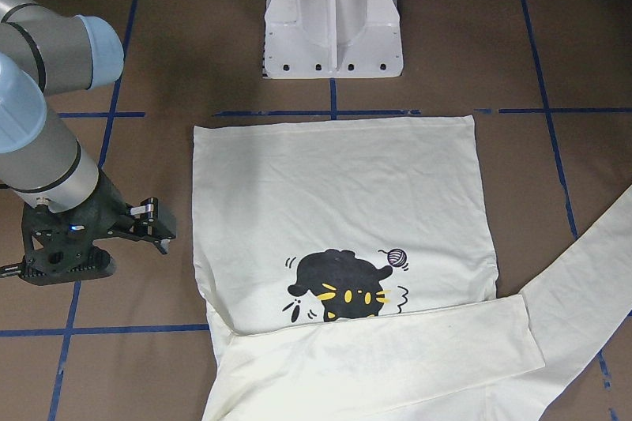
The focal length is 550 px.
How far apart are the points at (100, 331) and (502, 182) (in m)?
0.691
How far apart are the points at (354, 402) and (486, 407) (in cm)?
18.9
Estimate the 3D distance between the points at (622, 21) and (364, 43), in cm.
54.2
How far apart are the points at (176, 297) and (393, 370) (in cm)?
35.2
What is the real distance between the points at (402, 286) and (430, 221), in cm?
12.6
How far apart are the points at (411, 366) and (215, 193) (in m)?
0.430
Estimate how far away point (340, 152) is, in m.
0.962
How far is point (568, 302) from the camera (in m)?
0.866
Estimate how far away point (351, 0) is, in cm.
95.8
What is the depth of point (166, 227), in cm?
64.4
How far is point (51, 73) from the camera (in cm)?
54.8
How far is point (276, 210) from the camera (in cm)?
91.0
